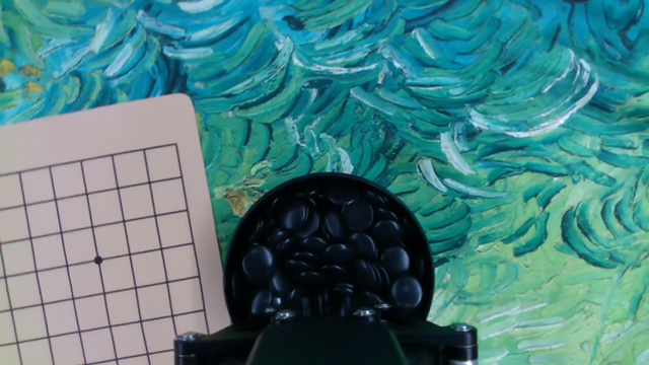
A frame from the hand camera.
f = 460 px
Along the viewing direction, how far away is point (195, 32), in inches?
Roughly 12.9 in.
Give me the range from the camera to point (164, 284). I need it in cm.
About 32.9 cm.
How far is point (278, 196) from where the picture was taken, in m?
0.290 m.
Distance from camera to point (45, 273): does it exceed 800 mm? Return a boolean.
False
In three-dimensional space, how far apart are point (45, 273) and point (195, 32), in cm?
Approximately 20.3 cm.
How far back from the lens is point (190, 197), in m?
Close to 0.329 m.
